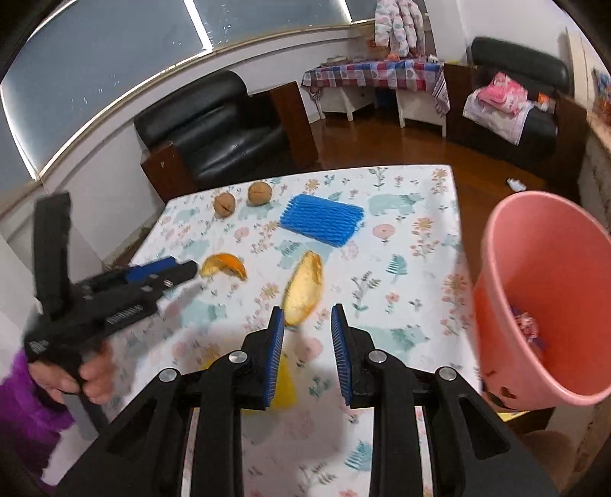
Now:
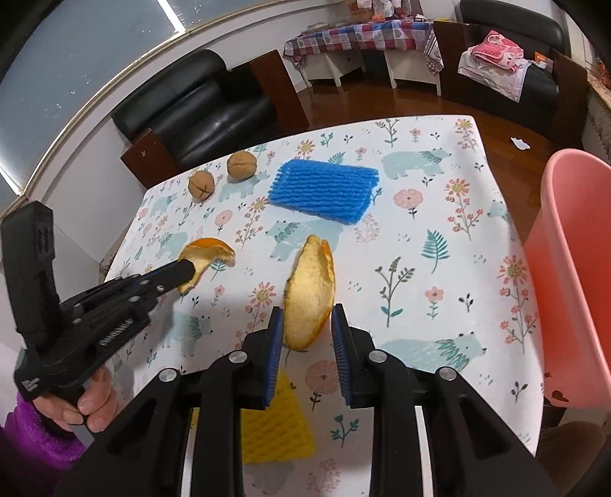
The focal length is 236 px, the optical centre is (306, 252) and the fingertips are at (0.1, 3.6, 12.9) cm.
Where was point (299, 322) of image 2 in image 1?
[293, 309]
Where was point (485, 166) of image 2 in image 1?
[449, 208]
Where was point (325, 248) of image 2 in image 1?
[317, 260]
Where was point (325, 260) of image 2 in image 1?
[316, 268]
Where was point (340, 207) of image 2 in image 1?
[332, 233]
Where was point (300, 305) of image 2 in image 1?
[295, 298]
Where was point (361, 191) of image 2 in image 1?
[348, 223]
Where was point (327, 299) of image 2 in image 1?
[315, 295]
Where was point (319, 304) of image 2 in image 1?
[309, 298]
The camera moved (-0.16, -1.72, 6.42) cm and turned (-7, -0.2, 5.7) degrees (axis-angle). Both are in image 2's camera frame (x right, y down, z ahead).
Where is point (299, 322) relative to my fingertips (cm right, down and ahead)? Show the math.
Match in image 1: (293, 309)
Lens distortion: small
Without the rotation = (293, 309) rotated by (7, 0.2, -5.7) degrees = (298, 280)
Disparity in y = 280 - 322 = -42 px
Pixels from centre = 280 - 252 = 28 px
Depth = (focal length * move down - pixels from centre * move ahead) / disparity = (236 * (-1.72) - 28 * 6.42) / (-42) = (-405.92 - 179.76) / (-42) = -585.68 / (-42) = 13.9 cm
Right of the camera = (x - centre x) * depth / focal length = (299 - 306) * 13.9 / 236 = -0.4 cm
Down from the camera = (y - centre y) * depth / focal length = (322 - 252) * 13.9 / 236 = 4.1 cm
Offset = (right, down, depth) - fingertips = (-0.4, 4.1, 13.9) - (0.1, 3.6, 12.9) = (-0.5, 0.5, 1.0) cm
Would closing now pinch that exact spot? maybe
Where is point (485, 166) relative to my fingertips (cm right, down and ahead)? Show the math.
Match in image 1: (449, 208)
Lens distortion: too large to triangulate
Estimated depth ≈ 14.6 cm
Right of the camera ≈ 15.0 cm
Down from the camera ≈ -7.2 cm
Offset = (right, down, depth) - fingertips = (15.0, -7.2, 14.6) - (0.1, 3.6, 12.9) = (14.9, -10.8, 1.7) cm
Would closing now pinch that exact spot? no
